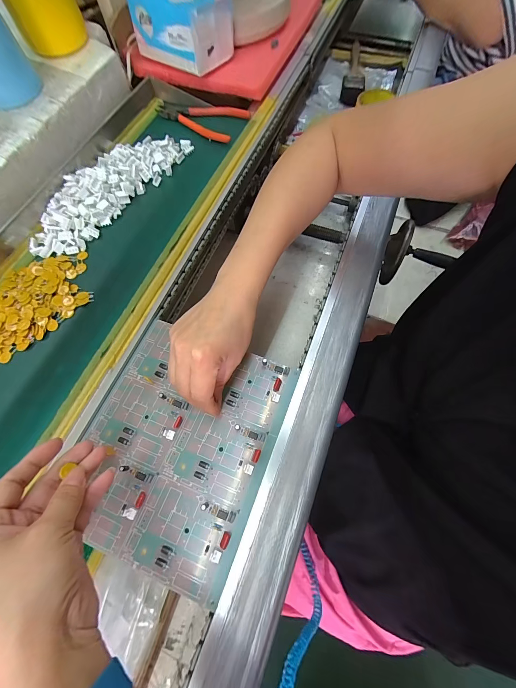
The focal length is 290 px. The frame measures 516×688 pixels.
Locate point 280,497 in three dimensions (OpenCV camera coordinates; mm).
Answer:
(20, 135, 255)

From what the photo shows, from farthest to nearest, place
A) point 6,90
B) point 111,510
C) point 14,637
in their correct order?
1. point 6,90
2. point 111,510
3. point 14,637

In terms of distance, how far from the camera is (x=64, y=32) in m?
0.410

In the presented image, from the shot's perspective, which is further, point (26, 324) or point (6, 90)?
point (6, 90)

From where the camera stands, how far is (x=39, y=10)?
0.382 metres

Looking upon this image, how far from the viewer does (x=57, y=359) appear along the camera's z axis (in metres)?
0.315

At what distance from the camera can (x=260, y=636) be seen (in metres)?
0.217

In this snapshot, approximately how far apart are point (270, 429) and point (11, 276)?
1.188 feet

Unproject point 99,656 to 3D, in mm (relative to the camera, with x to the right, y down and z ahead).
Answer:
(-87, 172, 159)

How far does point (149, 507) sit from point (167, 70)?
0.629 meters

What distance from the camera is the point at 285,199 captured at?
28.7cm

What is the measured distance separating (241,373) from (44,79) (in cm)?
51.1

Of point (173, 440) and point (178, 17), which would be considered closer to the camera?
point (173, 440)

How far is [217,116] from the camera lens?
46.1 cm

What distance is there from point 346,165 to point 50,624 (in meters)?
0.398

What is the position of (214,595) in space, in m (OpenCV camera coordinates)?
(-0.036, 0.208, 0.240)

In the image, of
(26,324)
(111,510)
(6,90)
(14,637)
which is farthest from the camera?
(6,90)

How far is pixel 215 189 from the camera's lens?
40.6 centimetres

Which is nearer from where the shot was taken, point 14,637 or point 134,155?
point 14,637

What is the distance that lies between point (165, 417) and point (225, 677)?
20.0 centimetres

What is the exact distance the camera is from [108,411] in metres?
0.299

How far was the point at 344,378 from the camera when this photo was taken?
0.972ft

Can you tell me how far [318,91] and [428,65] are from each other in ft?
0.679
